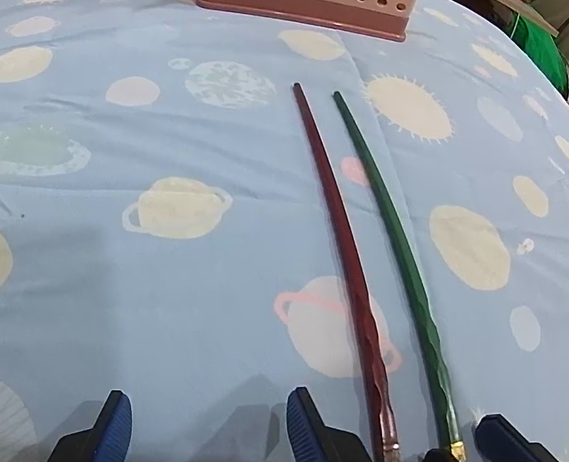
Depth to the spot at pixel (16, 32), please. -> 23.2 cm
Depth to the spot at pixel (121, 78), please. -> 21.1 cm
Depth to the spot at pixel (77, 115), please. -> 18.6 cm
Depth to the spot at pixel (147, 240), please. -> 15.2 cm
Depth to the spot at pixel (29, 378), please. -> 10.9 cm
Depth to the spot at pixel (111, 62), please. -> 22.0 cm
